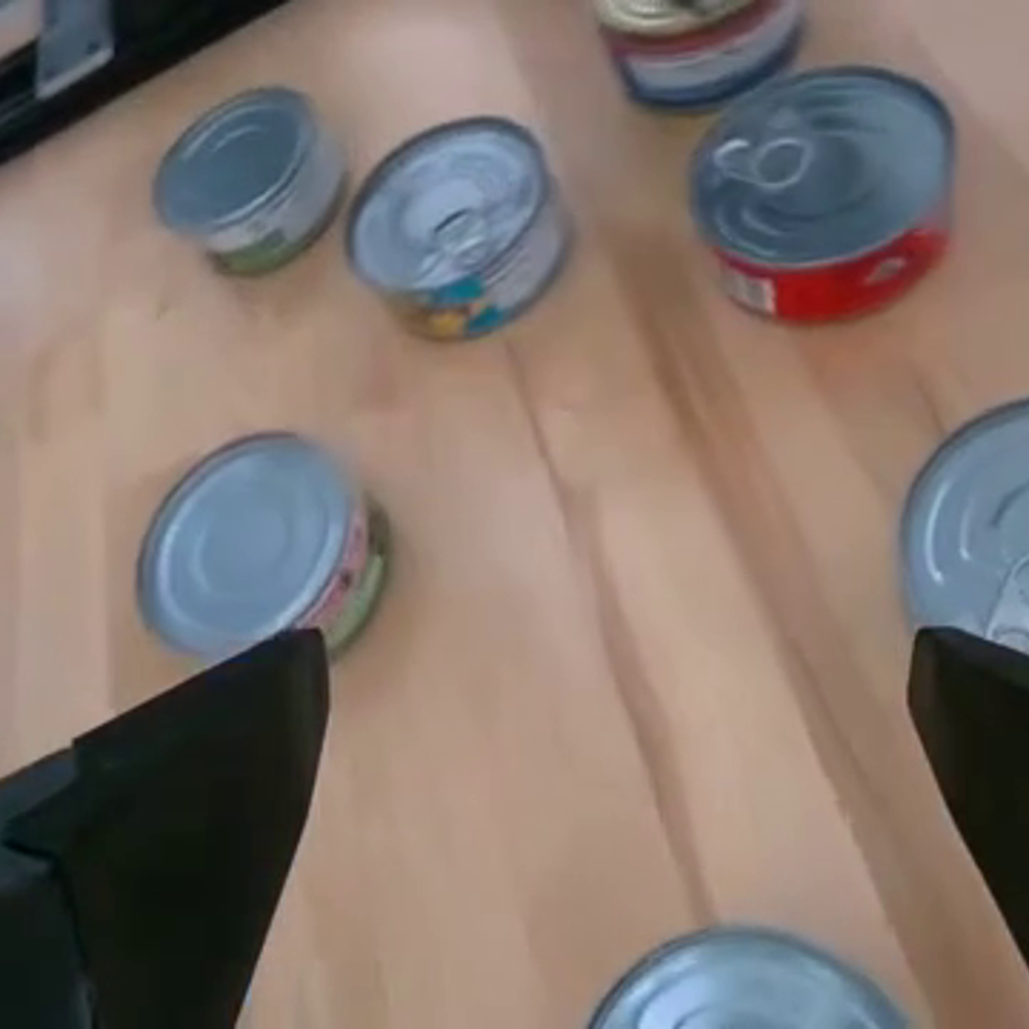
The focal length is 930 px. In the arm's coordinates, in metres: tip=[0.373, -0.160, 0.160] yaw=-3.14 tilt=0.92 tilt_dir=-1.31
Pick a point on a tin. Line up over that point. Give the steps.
Tin: at (738, 981)
Where the gripper would land: (770, 890)
Gap right in the picture ≈ -0.007 m
Gap up in the picture ≈ -0.023 m
Picture right, in the arm's axes = (cos(yaw), sin(yaw)) = (cos(-3.14), sin(-3.14)) = (-1.000, -0.002)
Picture up, in the arm's axes = (-sin(yaw), cos(yaw)) = (0.002, -1.000)
Move = gap right · picture right + gap up · picture up = -0.007 · (-1.000, -0.002) + (-0.023) · (0.002, -1.000) = (0.007, 0.023) m
Target = tip + move = (0.373, -0.160) + (0.007, 0.023) = (0.380, -0.137) m
Distance to move = √(0.007² + 0.023²) = 0.024 m
Lined up before moving (within 0.02 m)? 0.024 ≥ 0.02, so no
